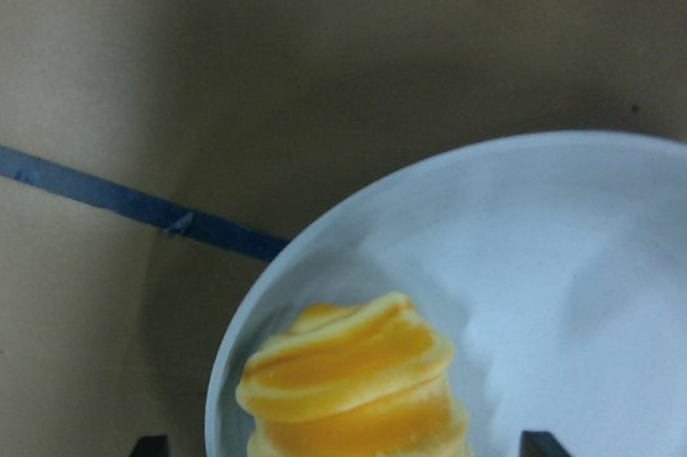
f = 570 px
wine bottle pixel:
Not found.
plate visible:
Yep.
